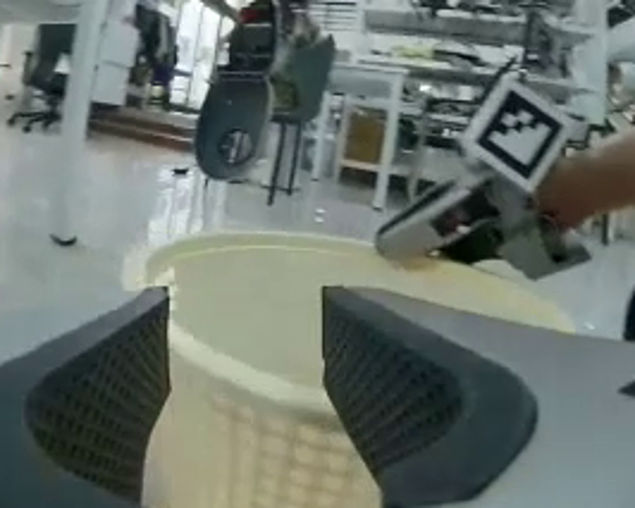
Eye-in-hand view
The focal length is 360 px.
Checking the spot at pixel (x=478, y=201) against the spot at pixel (x=349, y=251), the farther from the camera turns out to be the spot at pixel (x=349, y=251).
Relative to the camera, the spot at pixel (x=383, y=256) sits at a depth of 35.3 centimetres.
The 3D distance between the spot at pixel (x=514, y=98) and the spot at pixel (x=371, y=118) comes to 263.8 centimetres.
The range from the camera to the spot at pixel (x=371, y=118) is 270.5 centimetres.
In the real scene, the spot at pixel (x=383, y=256) and the spot at pixel (x=268, y=67) are separated by 120.9 centimetres, point to point.
In this photo, of the spot at pixel (x=275, y=225) and the spot at pixel (x=514, y=98), the more distant one is the spot at pixel (x=275, y=225).
Measured from the camera, the spot at pixel (x=268, y=67) is 128.6 centimetres away.
